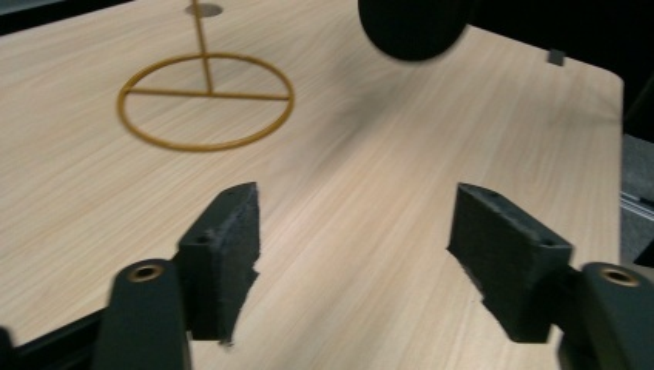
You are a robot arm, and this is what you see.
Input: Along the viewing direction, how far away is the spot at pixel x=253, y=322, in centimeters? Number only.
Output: 18.9
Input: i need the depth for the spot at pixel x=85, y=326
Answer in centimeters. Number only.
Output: 6.0
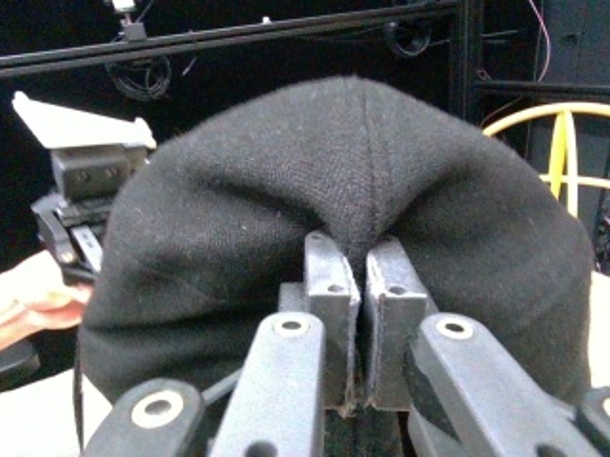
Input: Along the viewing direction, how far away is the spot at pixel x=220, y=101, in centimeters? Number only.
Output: 118.2
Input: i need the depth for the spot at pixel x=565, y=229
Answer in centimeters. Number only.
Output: 13.2
